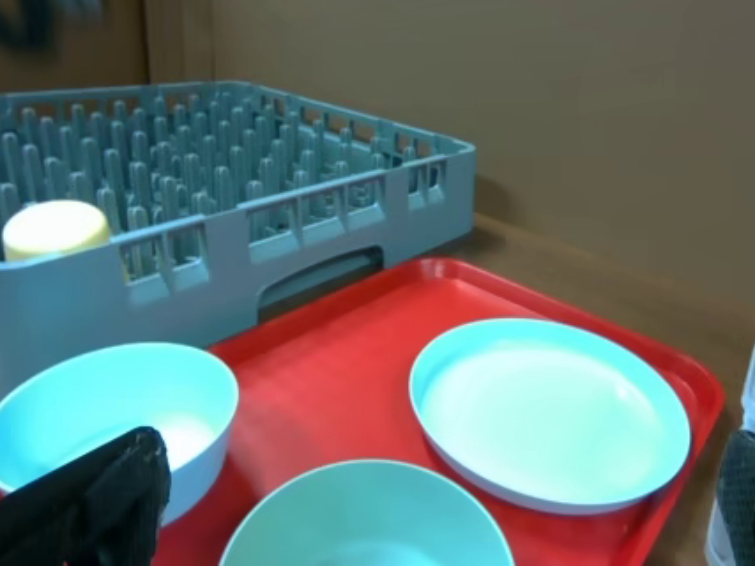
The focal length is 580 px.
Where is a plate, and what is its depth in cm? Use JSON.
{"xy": [552, 418], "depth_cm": 38.6}
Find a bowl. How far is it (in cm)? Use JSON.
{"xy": [160, 386], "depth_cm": 34.5}
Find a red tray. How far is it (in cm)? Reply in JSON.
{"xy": [320, 363], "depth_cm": 42.2}
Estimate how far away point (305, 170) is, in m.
0.743
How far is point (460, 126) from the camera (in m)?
0.732
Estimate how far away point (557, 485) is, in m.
0.333
